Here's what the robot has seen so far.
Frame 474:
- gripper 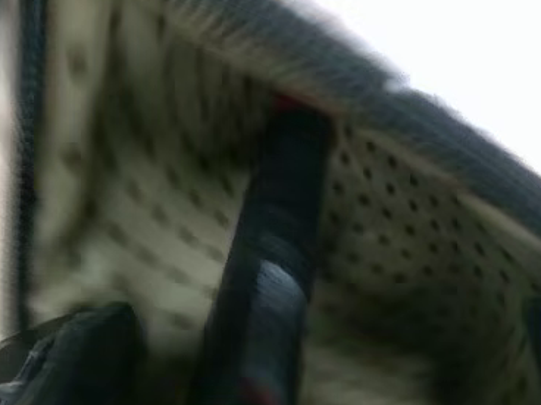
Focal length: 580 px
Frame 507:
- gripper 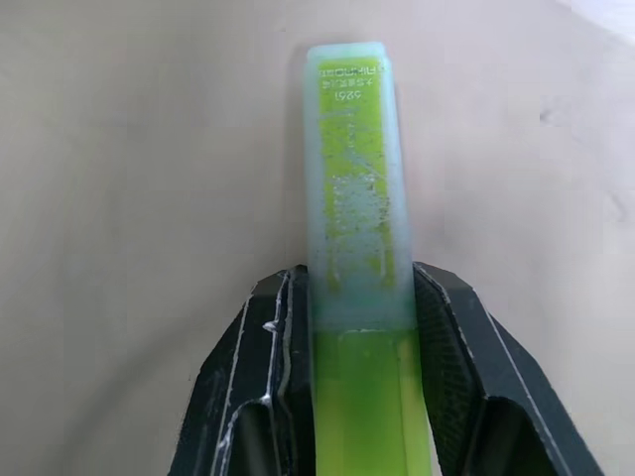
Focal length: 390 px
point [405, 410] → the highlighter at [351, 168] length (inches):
2
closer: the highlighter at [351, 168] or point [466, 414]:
point [466, 414]
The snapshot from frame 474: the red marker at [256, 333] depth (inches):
4
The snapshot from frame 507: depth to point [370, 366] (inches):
3
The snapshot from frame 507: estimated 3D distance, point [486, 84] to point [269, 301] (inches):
4
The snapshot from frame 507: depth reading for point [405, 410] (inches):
3
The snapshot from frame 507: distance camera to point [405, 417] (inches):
3
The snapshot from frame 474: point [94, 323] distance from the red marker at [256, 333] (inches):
1
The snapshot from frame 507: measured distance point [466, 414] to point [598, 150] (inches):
4
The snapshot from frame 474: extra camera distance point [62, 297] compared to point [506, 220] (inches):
1
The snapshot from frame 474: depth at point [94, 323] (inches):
3
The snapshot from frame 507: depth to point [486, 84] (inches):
5
